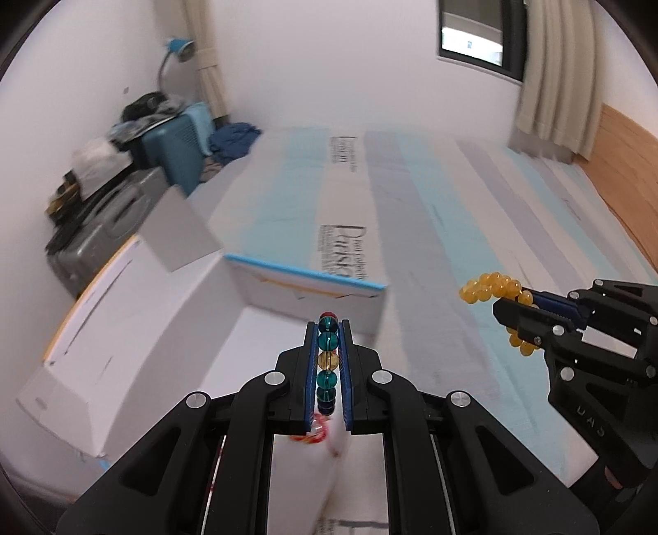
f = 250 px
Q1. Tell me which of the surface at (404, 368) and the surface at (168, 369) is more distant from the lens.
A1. From the camera's viewpoint, the farther of the surface at (404, 368) and the surface at (168, 369) is the surface at (404, 368).

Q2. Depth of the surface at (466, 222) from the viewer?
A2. From where the picture was taken, the surface at (466, 222) is about 0.599 m away.

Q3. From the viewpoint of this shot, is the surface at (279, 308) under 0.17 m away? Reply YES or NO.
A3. NO.

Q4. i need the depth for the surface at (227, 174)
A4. The z-distance from the camera to the surface at (227, 174) is 0.833 m.

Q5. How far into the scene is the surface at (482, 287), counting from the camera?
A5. The surface at (482, 287) sits 0.138 m from the camera.

